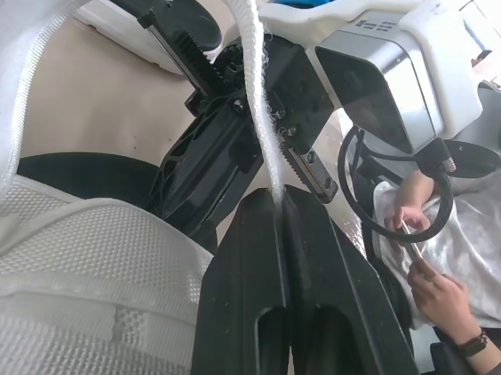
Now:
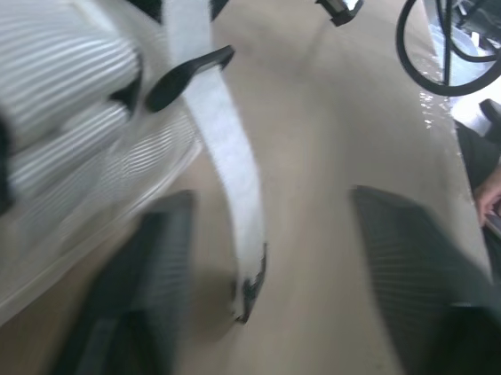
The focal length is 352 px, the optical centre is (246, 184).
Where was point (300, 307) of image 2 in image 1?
out of view
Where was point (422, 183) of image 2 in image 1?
hidden
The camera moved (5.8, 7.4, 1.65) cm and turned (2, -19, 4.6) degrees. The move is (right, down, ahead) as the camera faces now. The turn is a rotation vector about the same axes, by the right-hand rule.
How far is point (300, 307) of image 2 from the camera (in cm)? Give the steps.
Same point in image 1: out of view, so can't triangulate
Estimated depth ≈ 13.1 cm
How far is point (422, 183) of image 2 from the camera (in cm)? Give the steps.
Same point in image 1: hidden, so can't triangulate
Estimated depth ≈ 21.8 cm
